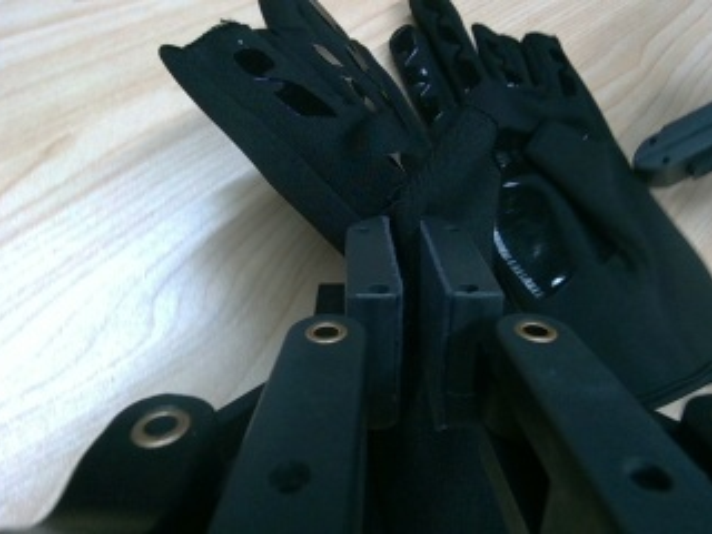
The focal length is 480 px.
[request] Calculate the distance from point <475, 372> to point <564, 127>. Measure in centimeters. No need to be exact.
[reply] ~16 centimeters.
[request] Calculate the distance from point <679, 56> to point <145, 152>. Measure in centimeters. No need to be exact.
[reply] ~31 centimeters.
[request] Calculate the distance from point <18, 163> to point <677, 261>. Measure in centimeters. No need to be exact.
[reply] ~25 centimeters.
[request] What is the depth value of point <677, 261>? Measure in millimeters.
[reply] ~196 millimeters.
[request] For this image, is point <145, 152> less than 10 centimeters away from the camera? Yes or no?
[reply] No.
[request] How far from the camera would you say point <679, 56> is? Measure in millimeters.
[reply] ~293 millimeters.
